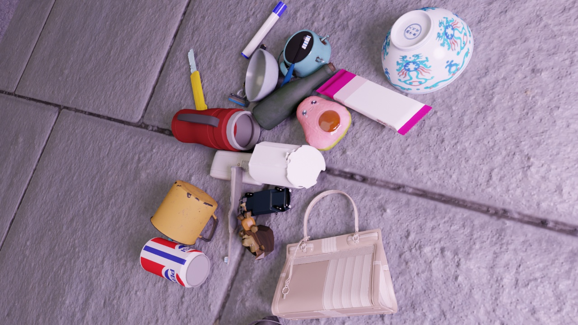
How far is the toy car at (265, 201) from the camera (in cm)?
75.3
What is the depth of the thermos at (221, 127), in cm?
85.2
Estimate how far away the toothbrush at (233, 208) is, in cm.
78.5
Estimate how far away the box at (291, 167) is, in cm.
71.7
